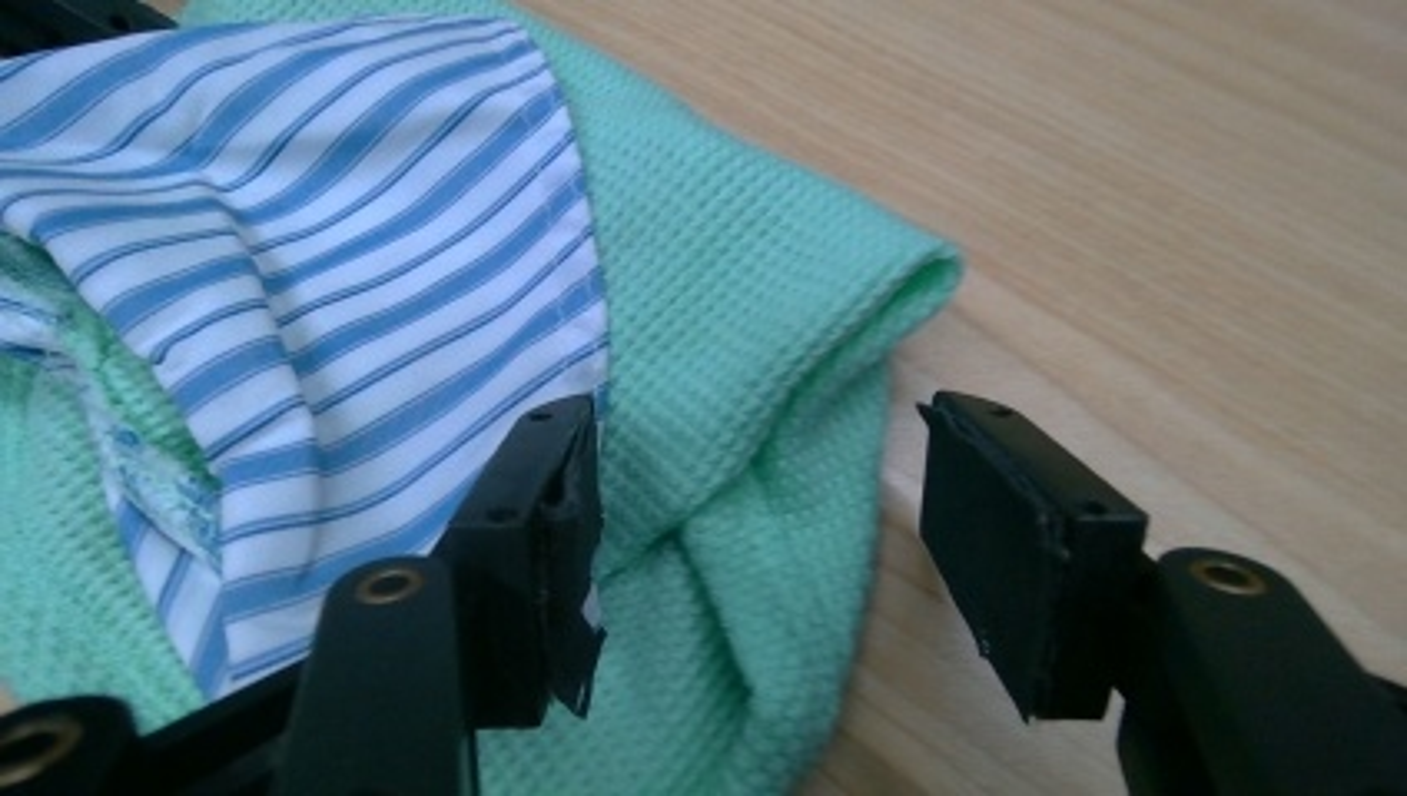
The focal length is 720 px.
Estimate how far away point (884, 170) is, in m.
0.145
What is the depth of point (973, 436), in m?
0.083
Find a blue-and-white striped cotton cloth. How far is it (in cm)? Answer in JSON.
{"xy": [296, 190], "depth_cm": 12.0}
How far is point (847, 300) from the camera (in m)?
0.095
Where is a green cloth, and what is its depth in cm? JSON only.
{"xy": [774, 280], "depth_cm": 9.8}
